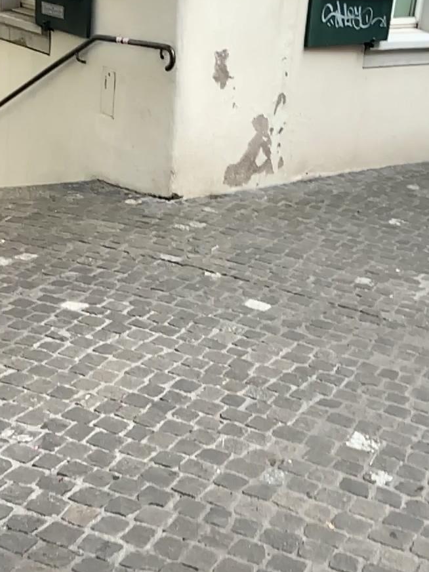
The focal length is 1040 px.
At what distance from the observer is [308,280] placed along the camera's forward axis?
4902 millimetres

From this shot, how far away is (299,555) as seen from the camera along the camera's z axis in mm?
2776

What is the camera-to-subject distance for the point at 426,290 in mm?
4966

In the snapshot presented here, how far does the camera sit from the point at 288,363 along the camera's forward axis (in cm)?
401

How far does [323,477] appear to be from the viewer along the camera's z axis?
322 centimetres

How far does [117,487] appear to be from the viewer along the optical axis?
3.02m

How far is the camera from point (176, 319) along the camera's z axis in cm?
428

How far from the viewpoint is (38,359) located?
382 cm
